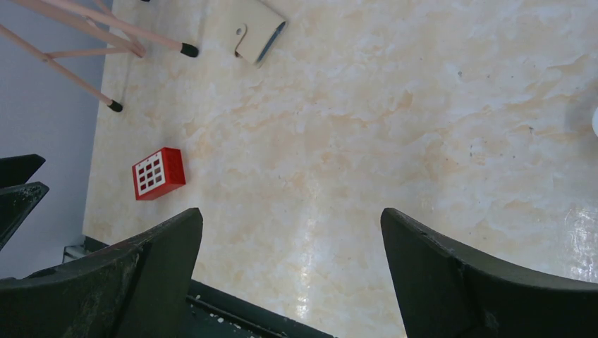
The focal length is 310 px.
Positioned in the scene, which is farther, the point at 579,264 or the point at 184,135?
the point at 184,135

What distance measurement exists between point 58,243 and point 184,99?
484mm

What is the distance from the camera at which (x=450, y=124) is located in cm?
30.9

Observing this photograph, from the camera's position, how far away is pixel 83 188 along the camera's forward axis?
28.42 inches

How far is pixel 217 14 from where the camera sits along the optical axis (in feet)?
1.655

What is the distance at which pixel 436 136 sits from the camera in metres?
0.315

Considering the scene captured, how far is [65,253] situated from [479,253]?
87.2cm

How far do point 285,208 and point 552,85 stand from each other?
30.5 cm

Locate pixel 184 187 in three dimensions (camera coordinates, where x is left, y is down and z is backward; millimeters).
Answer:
(192, 27, -509)

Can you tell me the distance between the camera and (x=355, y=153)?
1.176ft

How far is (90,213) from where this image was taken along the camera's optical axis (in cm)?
66.2

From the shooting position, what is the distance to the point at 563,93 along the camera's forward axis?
0.264m

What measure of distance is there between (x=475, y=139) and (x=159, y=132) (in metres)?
0.503

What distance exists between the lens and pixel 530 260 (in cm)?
26.6

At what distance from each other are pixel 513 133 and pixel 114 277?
325 mm

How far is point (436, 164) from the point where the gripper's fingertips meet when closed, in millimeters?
220

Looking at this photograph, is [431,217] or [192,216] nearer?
[192,216]

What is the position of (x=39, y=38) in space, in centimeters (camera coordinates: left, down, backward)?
(53.3, -27.3, -61.9)

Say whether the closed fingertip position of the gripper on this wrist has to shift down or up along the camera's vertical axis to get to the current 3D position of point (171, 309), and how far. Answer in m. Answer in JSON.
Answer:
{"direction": "down", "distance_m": 0.030}

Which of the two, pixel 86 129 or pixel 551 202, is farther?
pixel 86 129

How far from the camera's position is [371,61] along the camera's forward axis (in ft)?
1.175

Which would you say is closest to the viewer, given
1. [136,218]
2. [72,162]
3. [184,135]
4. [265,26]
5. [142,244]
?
[142,244]

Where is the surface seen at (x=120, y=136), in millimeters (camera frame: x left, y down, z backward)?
(368, -71, -624)

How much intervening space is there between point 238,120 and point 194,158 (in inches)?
4.16

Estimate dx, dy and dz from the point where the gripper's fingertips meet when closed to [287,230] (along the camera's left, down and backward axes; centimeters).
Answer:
(1.2, 5.7, -25.0)

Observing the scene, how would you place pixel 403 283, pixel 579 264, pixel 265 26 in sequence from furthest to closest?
pixel 265 26
pixel 579 264
pixel 403 283

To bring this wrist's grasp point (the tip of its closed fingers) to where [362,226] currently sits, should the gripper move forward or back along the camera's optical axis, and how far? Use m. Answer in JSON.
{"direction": "forward", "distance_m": 0.198}
